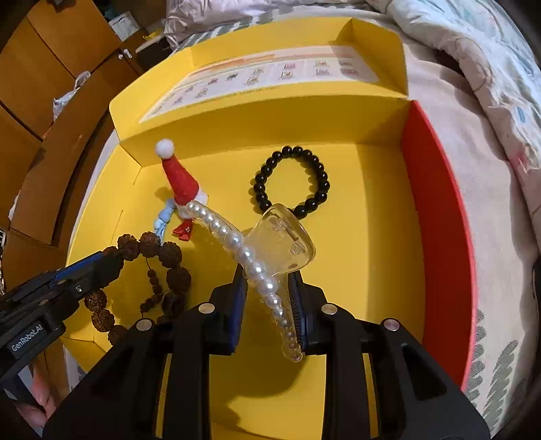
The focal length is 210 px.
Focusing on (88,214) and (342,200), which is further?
(88,214)

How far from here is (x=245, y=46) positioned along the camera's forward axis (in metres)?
0.286

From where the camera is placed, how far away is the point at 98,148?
2.417 feet

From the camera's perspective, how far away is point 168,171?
0.141 m

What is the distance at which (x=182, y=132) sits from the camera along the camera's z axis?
190mm

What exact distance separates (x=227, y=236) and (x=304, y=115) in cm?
11.9

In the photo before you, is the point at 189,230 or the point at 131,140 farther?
the point at 131,140

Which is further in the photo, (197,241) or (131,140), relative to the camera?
(131,140)

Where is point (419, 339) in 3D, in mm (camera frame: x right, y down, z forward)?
(98, 79, 91)

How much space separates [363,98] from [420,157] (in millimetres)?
62

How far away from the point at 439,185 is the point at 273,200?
0.400 feet

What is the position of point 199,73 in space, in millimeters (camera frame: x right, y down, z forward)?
(-111, -236, 273)

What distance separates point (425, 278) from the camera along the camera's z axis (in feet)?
0.352

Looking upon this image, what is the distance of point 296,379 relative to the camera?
102mm

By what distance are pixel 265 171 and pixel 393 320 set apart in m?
0.143

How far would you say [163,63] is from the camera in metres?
0.248

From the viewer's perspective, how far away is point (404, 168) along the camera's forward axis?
0.147m

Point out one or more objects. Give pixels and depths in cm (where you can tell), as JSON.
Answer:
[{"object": "yellow box", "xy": [372, 210], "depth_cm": 13.9}, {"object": "black bracelet", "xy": [291, 180]}, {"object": "small blue clip", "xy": [164, 220], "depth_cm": 17.7}, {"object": "Santa-hat clip", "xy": [180, 182], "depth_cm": 15.0}]
